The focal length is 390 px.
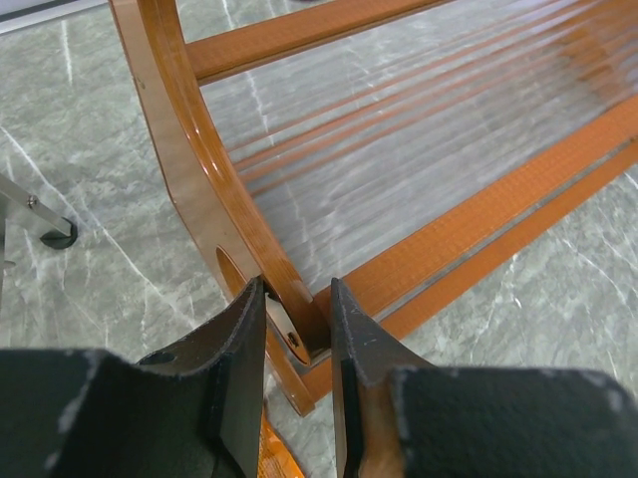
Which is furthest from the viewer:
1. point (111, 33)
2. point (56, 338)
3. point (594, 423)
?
point (111, 33)

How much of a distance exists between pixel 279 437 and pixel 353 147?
9.84 inches

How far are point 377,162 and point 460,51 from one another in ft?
0.611

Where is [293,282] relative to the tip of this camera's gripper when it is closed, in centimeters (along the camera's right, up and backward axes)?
(-0.2, 0.3, 1.3)

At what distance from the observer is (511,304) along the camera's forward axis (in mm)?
351

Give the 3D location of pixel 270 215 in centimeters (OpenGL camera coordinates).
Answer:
(-3.9, 2.2, -32.4)

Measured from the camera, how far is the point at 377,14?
21.1 centimetres

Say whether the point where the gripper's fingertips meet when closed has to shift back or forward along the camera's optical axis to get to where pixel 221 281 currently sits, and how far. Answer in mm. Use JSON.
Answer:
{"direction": "forward", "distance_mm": 129}

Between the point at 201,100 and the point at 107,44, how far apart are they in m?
0.274

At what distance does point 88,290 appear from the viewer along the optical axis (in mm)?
279

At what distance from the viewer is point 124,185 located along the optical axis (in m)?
0.306

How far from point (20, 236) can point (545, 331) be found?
0.436m

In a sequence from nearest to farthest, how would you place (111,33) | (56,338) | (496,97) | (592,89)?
1. (56,338)
2. (111,33)
3. (496,97)
4. (592,89)

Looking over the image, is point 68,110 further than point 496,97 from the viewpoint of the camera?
No

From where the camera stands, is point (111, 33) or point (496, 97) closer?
point (111, 33)

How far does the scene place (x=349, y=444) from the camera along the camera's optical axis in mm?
64

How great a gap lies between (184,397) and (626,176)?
1.740 ft

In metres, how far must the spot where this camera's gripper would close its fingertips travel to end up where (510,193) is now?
0.119

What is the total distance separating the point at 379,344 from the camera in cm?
8.5

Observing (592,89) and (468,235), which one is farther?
(592,89)

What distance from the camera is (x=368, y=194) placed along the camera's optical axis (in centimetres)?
35.1

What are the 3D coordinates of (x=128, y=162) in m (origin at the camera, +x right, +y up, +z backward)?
(-0.152, 0.063, -0.312)

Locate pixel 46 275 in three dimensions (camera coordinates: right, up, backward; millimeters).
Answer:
(-194, -24, -276)

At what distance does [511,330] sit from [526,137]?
0.209 metres

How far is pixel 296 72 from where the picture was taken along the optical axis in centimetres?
37.3

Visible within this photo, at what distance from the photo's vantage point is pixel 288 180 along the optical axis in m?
0.338

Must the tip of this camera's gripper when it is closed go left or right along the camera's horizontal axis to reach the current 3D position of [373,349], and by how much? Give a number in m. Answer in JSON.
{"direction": "right", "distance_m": 0.017}
